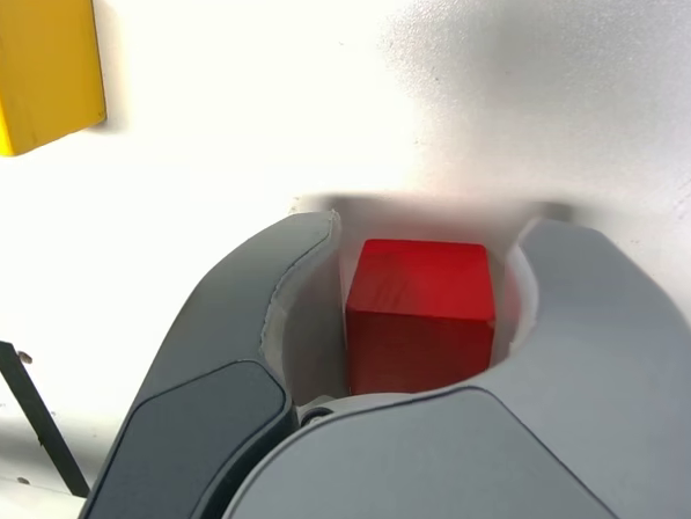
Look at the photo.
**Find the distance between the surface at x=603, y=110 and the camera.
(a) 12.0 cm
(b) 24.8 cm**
a

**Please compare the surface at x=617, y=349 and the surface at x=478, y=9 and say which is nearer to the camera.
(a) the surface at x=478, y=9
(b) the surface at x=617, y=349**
b

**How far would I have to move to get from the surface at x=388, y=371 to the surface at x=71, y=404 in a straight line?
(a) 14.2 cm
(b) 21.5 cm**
b

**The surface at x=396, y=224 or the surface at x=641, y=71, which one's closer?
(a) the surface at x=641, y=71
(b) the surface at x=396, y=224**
a

